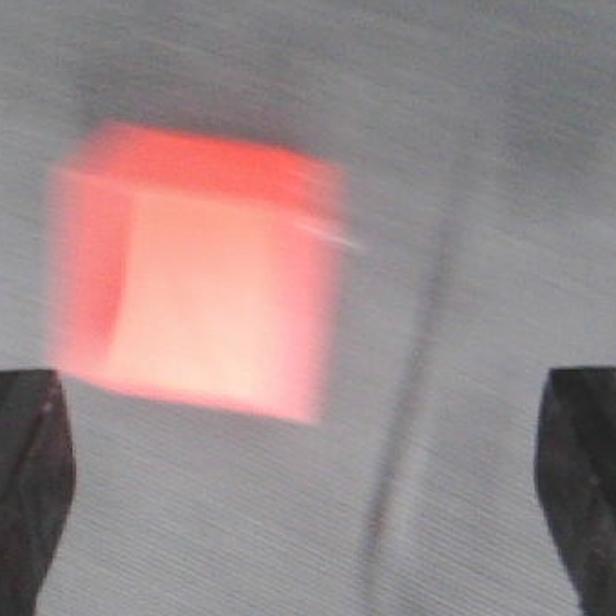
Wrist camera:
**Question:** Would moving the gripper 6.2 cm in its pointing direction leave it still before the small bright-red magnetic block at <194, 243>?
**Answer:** no

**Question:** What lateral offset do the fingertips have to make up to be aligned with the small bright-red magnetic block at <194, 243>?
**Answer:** Approximately 0.6 in left.

